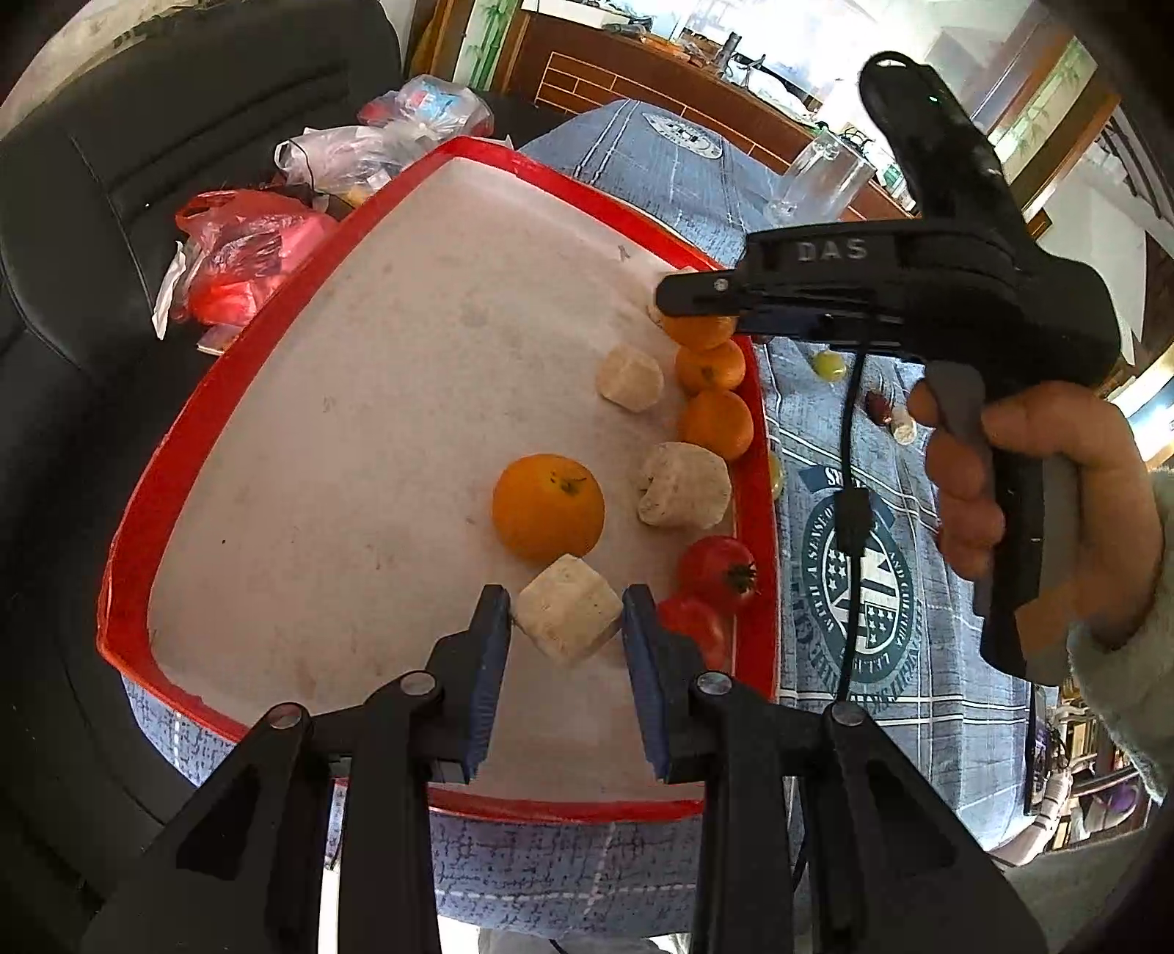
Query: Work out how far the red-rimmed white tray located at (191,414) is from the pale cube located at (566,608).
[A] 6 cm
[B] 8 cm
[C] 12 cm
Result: C
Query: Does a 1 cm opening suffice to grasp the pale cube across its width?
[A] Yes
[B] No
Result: B
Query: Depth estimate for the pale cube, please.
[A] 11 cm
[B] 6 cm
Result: A
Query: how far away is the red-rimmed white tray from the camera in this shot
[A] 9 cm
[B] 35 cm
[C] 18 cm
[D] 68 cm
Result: A
